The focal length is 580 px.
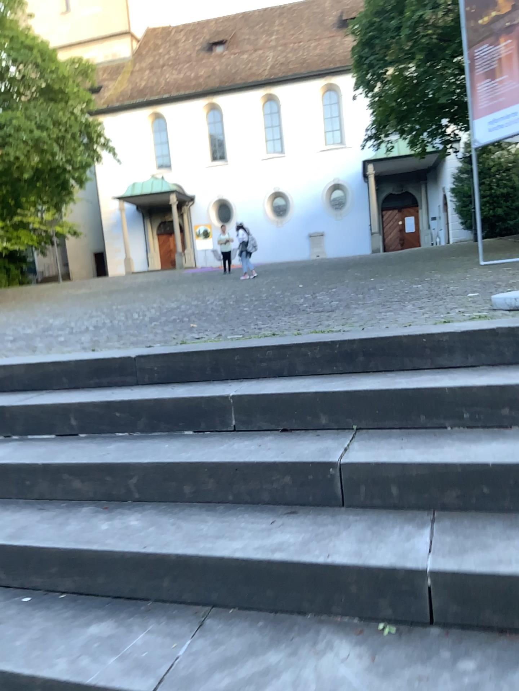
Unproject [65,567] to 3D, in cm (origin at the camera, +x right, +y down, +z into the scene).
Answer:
(-57, 68, 171)

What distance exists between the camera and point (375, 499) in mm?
1693

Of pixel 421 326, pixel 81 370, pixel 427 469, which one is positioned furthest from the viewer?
pixel 81 370

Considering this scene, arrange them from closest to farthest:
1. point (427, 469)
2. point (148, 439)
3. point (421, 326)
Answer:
point (427, 469) < point (148, 439) < point (421, 326)

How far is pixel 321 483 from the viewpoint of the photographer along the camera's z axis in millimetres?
1744

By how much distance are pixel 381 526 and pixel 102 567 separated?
31.6 inches

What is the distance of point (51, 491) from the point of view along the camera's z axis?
2094 millimetres

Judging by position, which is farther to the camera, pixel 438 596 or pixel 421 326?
pixel 421 326

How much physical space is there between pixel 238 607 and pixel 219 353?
123cm

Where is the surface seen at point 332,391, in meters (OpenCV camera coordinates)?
(0.27, 0.19, 2.09)

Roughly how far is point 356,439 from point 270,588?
61 cm

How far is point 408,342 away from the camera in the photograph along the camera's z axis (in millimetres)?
2303

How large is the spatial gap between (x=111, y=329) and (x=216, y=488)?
283 cm

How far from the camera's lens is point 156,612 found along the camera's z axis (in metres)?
1.56

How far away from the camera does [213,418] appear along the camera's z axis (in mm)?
2232

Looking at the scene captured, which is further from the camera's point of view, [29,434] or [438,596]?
[29,434]

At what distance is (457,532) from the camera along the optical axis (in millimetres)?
1521

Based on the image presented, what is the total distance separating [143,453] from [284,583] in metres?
0.74

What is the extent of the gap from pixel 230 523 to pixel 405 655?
24.5 inches

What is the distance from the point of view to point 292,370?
7.87ft

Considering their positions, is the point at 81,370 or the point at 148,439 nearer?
the point at 148,439

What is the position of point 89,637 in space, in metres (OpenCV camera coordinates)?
(-0.43, 0.77, 1.48)

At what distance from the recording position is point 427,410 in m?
1.96
